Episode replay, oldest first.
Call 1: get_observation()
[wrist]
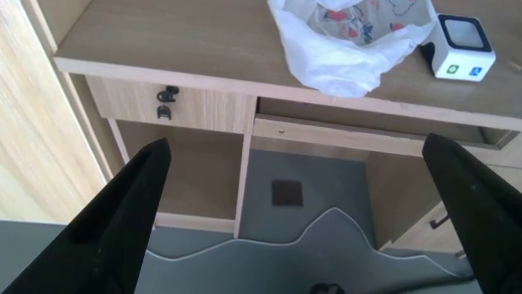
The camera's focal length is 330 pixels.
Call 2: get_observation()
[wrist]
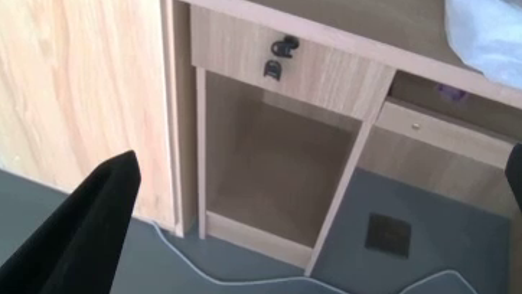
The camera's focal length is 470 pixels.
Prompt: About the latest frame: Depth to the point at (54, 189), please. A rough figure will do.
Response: 124 centimetres

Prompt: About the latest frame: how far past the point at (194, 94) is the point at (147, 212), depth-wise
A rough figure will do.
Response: 20 centimetres

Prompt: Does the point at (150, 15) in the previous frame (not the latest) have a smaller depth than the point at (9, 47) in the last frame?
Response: yes

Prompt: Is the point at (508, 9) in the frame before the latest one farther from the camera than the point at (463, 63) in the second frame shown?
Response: yes

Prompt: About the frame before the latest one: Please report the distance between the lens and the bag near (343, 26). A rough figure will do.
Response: 67 centimetres

